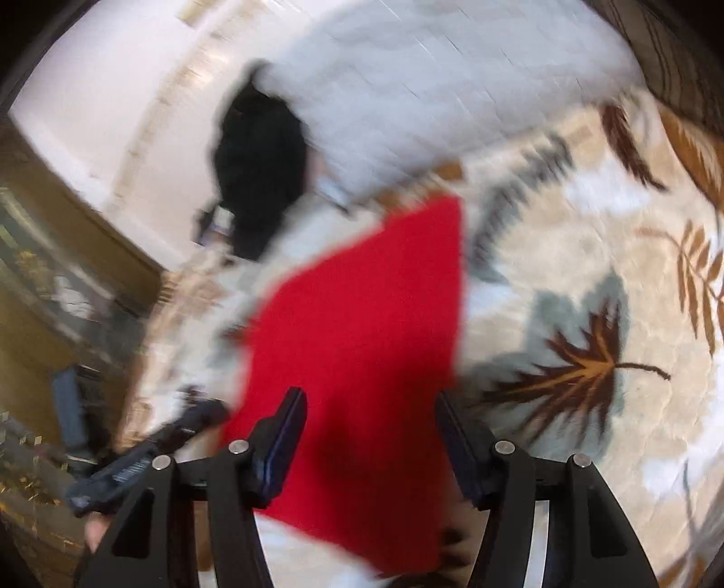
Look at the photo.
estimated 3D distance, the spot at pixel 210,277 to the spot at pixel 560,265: 65.8 centimeters
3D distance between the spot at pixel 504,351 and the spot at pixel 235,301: 43.7 centimeters
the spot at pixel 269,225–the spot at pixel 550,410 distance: 52.6 centimeters
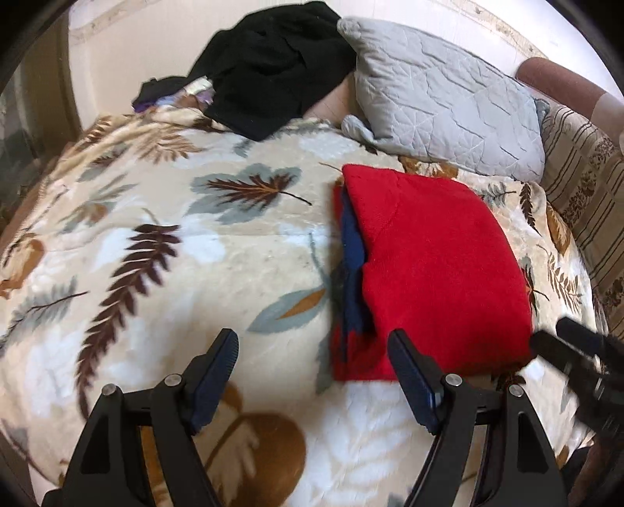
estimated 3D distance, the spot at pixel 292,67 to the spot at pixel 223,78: 17.0 centimeters
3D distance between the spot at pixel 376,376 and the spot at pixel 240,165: 32.2 centimeters
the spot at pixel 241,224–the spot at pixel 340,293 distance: 12.7 centimeters
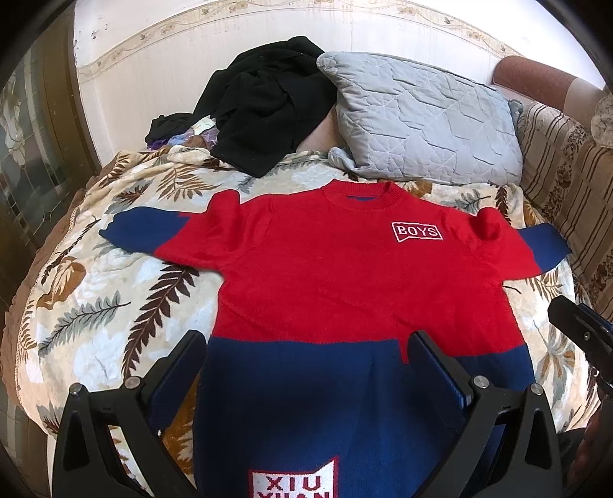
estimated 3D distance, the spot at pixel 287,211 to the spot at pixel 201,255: 15.8 centimeters
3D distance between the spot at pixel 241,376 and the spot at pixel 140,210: 39.2 centimeters
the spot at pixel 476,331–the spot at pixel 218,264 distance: 34.3 centimeters
